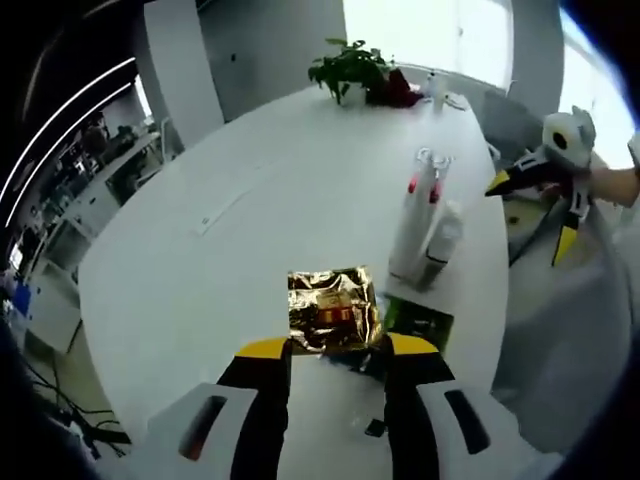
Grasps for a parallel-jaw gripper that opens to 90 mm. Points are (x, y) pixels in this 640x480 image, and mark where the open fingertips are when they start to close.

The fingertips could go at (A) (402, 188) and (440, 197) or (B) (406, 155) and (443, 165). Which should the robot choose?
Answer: A

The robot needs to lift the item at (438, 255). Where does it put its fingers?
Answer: [[400, 172], [482, 194]]

